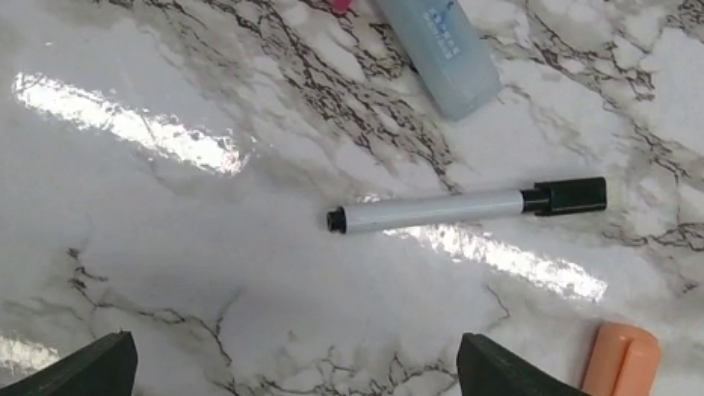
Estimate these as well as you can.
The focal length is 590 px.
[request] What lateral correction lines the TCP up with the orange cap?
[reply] right: 4.7 inches
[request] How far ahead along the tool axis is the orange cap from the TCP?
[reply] approx. 1.3 inches
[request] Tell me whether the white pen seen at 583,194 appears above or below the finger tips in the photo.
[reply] above
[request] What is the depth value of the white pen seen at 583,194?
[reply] approx. 8.5 inches
